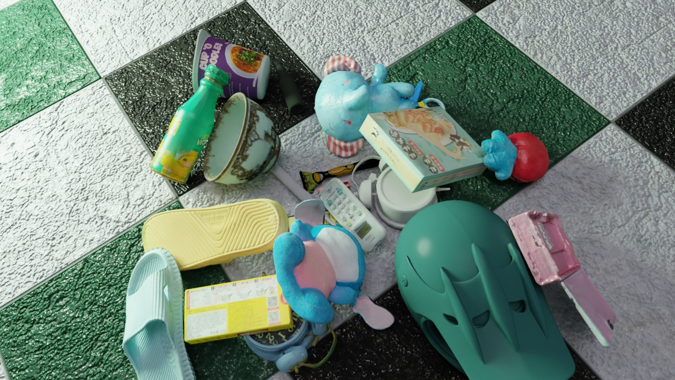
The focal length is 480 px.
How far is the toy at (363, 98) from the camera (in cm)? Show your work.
Edge pixels: (377, 64), (349, 157)
Real size across the line of sight ~ 17.1 cm
Size in the image = sqrt((377 - 349)**2 + (157 - 64)**2) = 97 px
Depth = focal length * real size / size in the image = 480 * 17.1 / 97 = 84.6 cm
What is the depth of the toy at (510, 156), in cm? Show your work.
Edge pixels: (483, 159), (549, 159)
Real size across the line of sight ~ 11.0 cm
Size in the image = 549 - 483 = 66 px
Depth = focal length * real size / size in the image = 480 * 11.0 / 66 = 80.0 cm
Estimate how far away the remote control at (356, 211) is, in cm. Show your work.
Edge pixels: (324, 186), (378, 244)
Real size across the line of sight ~ 13.0 cm
Size in the image = sqrt((378 - 324)**2 + (244 - 186)**2) = 79 px
Depth = focal length * real size / size in the image = 480 * 13.0 / 79 = 79.0 cm
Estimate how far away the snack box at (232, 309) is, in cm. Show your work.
Edge pixels: (184, 326), (291, 308)
Real size across the line of sight ~ 15.4 cm
Size in the image = sqrt((291 - 184)**2 + (326 - 308)**2) = 109 px
Depth = focal length * real size / size in the image = 480 * 15.4 / 109 = 67.8 cm
